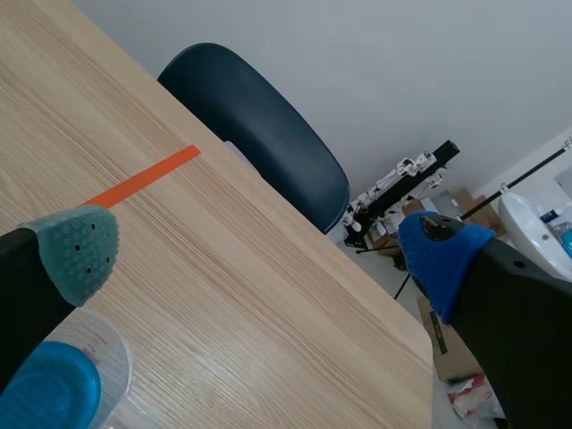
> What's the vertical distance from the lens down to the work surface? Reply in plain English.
The camera is at 35 cm.
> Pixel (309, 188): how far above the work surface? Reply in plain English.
It's 2 cm up.
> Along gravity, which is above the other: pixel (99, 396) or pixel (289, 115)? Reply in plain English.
It's pixel (289, 115).
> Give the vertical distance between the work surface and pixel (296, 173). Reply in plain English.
Its height is 2 cm.
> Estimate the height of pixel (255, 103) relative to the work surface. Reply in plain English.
Its height is 4 cm.
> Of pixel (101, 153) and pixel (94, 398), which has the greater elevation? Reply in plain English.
It's pixel (94, 398).
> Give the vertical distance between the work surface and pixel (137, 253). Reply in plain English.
It's 0 cm up.
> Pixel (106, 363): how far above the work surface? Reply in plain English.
Its height is 6 cm.
